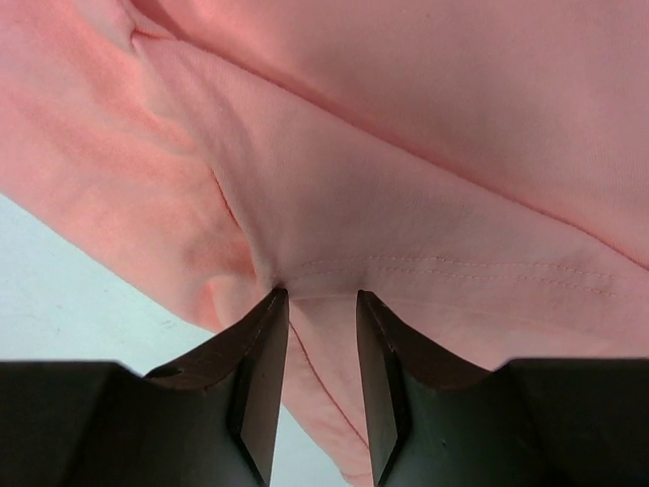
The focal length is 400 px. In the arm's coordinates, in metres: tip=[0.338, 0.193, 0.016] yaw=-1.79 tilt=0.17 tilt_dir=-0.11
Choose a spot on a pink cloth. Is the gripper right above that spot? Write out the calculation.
Pink cloth: at (440, 156)
Spot straight below the gripper: (321, 282)
Offset right in the picture ≈ 0.038 m
Offset up in the picture ≈ 0.051 m
Picture right, in the arm's axes = (cos(yaw), sin(yaw)) = (cos(-1.79), sin(-1.79)) = (-0.217, -0.976)
Picture up, in the arm's axes = (-sin(yaw), cos(yaw)) = (0.976, -0.217)
Move = offset right * picture right + offset up * picture up = 0.038 * (-0.217, -0.976) + 0.051 * (0.976, -0.217) = (0.042, -0.048) m
Goal = tip + move = (0.338, 0.193) + (0.042, -0.048) = (0.380, 0.145) m
Distance to move = sqrt(0.042^2 + (-0.048)^2) = 0.064 m
Lined up (within 0.02 m)? 0.064 >= 0.02, so no
